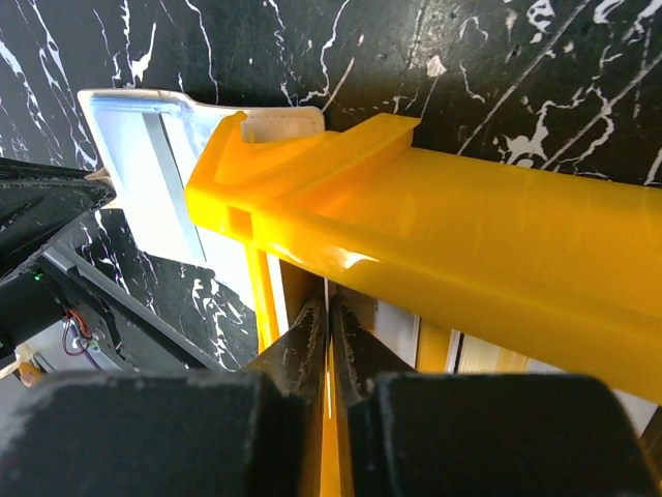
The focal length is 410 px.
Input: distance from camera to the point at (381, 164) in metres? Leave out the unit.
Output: 0.111
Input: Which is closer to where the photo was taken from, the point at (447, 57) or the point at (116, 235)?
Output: point at (447, 57)
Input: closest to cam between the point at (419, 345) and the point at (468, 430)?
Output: point at (468, 430)
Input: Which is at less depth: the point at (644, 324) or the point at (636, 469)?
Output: point at (636, 469)
